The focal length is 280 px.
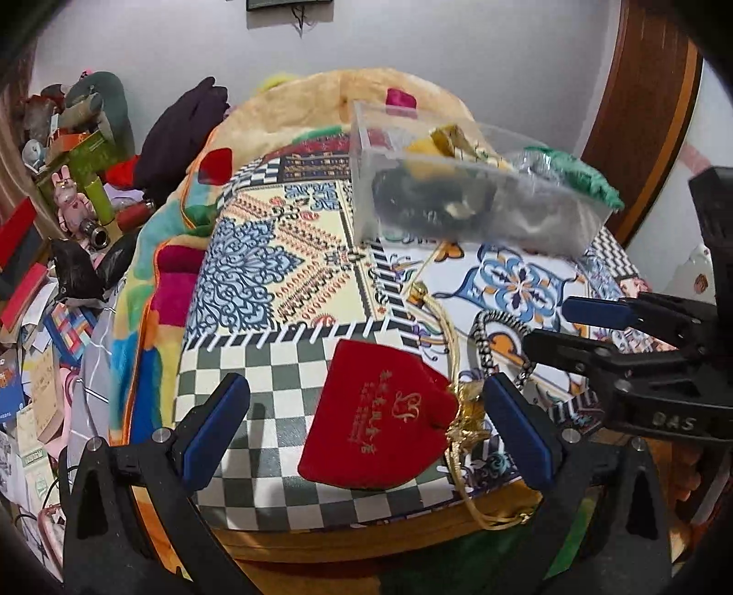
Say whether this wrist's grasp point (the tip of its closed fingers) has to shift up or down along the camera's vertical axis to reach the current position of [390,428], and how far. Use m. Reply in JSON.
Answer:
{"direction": "down", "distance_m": 0.027}

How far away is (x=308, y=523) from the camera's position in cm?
9.2

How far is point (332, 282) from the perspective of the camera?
185 mm

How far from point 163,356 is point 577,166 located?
49.2 centimetres

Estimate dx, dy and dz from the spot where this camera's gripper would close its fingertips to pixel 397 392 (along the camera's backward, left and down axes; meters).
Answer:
(-0.002, -0.015, 0.013)

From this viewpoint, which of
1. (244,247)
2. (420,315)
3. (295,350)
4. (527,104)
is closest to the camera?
(295,350)

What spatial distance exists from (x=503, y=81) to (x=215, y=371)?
191.8 cm

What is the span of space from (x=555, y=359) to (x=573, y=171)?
0.168 m

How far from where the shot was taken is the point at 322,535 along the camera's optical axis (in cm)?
8.9

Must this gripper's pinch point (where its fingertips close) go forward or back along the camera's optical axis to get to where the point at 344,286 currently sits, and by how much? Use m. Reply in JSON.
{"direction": "forward", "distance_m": 0.053}

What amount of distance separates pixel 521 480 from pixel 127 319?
1.632 feet

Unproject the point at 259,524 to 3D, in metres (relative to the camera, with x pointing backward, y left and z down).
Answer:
(-0.088, 0.048, 0.102)

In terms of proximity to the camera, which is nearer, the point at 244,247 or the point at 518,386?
the point at 518,386

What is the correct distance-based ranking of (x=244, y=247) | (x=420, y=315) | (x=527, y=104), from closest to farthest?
1. (x=420, y=315)
2. (x=244, y=247)
3. (x=527, y=104)

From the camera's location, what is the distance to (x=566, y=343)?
0.369 ft

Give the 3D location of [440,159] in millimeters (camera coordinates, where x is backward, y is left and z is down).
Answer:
(-160, -47, -87)

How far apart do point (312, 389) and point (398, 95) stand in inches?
28.01

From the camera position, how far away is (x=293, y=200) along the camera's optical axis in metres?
0.245

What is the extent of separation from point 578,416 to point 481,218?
6.41 inches

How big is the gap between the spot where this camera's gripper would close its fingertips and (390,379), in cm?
1.6

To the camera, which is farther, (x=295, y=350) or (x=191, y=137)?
(x=191, y=137)

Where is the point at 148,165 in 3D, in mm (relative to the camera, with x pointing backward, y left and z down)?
(-503, 564, -335)

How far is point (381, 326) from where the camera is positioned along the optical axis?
0.167m

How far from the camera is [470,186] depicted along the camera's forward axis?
17.7 centimetres

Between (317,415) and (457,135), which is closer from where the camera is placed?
(317,415)

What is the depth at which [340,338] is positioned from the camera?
0.154 metres

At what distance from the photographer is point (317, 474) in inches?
4.11
